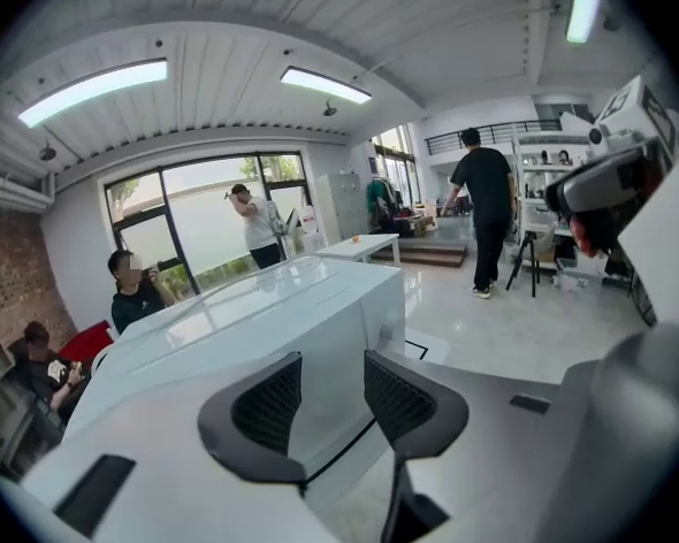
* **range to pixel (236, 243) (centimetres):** 271.3
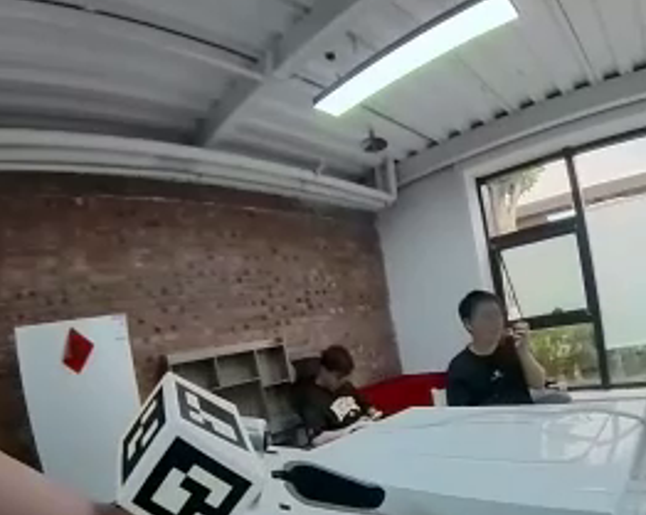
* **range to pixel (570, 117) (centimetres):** 257.4
